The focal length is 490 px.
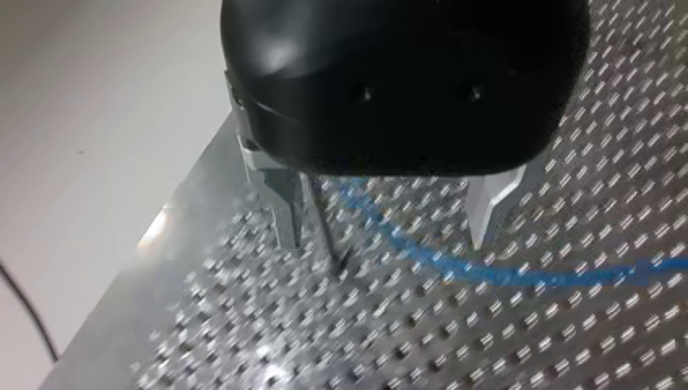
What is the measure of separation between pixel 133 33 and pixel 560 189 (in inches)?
65.09

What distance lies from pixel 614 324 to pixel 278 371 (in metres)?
0.19

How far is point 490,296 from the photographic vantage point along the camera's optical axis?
0.934 ft

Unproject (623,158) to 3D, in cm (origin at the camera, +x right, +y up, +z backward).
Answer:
(17.9, 3.4, -32.2)

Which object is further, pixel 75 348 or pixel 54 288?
pixel 54 288

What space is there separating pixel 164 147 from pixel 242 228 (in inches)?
43.87

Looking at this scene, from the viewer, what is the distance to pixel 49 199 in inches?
50.40

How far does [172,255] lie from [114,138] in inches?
47.32

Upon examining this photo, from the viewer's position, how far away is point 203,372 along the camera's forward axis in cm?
28.6

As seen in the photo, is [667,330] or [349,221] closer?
[667,330]

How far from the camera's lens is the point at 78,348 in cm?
30.3

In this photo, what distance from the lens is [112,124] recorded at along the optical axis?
1.41 m

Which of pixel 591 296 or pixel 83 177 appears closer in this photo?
pixel 591 296

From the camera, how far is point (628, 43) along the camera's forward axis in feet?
1.25

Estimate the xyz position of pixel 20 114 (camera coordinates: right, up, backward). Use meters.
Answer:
(-0.979, 0.285, -1.468)

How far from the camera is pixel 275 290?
12.07 inches

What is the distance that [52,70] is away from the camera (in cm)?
156.5

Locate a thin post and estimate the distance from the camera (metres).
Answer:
[323, 223], 0.278 metres
